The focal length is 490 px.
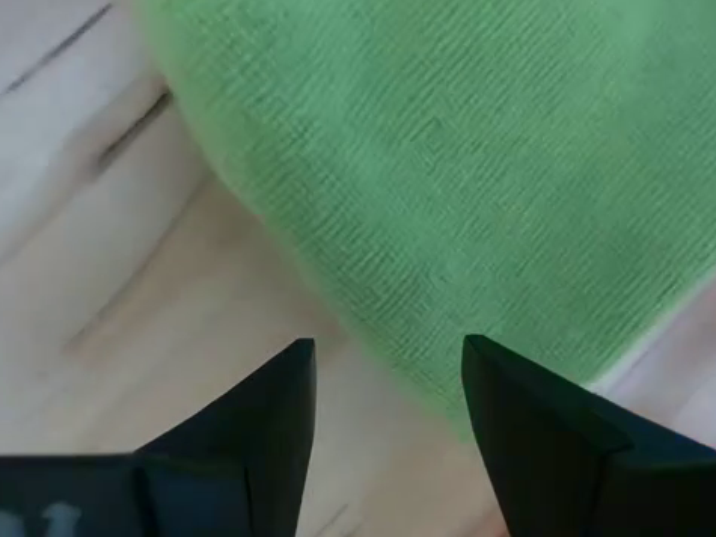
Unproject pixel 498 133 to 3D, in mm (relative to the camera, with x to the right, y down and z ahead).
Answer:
(38, -37, 134)

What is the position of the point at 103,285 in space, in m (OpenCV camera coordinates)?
(-0.061, 0.004, 0.115)

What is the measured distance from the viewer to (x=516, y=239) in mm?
142

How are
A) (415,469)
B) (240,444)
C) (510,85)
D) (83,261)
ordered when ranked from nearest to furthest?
(240,444) < (83,261) < (510,85) < (415,469)

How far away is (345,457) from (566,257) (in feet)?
0.299

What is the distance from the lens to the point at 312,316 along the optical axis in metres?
0.137

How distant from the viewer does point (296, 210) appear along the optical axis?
11.9 centimetres

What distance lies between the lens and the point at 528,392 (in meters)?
0.076

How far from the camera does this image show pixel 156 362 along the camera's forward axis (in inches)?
4.88

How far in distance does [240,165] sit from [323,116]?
2.3cm

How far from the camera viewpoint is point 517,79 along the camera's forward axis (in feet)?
0.435

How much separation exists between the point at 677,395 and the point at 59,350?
0.230 meters

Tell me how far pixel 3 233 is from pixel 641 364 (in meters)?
0.215

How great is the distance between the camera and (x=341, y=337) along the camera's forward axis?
14.2 cm

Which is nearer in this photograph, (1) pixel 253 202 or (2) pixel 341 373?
(1) pixel 253 202

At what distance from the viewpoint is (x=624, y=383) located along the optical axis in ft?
0.635

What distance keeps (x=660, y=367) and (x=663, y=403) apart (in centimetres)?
1.9

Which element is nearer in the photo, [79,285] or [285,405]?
[285,405]

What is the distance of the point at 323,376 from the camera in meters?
0.143

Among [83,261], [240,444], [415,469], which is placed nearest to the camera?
[240,444]

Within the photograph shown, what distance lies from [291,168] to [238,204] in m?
0.017

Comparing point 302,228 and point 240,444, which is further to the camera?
point 302,228

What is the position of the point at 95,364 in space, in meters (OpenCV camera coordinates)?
(-0.065, 0.024, 0.118)
